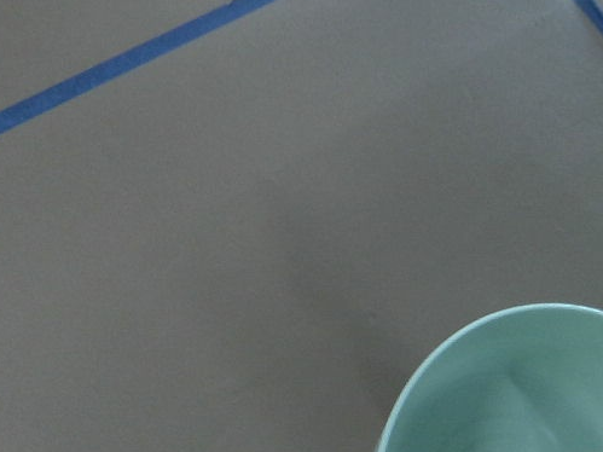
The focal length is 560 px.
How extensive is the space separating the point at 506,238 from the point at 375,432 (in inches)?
4.05

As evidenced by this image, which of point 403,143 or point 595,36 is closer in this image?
point 403,143

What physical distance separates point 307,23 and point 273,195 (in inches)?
3.55

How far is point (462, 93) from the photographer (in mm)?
270

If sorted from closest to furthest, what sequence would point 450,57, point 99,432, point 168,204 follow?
point 99,432, point 168,204, point 450,57

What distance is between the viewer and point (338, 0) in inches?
11.01

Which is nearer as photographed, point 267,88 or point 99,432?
point 99,432

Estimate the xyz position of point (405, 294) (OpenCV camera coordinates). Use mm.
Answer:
(45, 29, 241)

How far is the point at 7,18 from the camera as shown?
262 millimetres

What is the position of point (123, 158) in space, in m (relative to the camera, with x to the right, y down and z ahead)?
(-0.077, -0.029, 0.248)

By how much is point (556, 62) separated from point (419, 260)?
13.0 cm

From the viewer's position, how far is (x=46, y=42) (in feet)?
0.855

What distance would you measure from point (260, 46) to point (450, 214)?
120 mm

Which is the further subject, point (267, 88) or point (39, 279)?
point (267, 88)

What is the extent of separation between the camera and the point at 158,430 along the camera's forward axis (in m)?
0.223

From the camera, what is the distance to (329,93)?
0.866 ft

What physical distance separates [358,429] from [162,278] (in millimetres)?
101

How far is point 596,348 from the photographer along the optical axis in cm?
19.5

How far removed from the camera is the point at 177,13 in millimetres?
270

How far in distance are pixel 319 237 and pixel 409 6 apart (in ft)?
0.429

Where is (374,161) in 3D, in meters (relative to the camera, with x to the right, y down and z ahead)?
(0.033, -0.030, 0.257)

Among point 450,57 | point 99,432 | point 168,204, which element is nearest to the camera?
point 99,432

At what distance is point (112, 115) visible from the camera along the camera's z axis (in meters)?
0.254
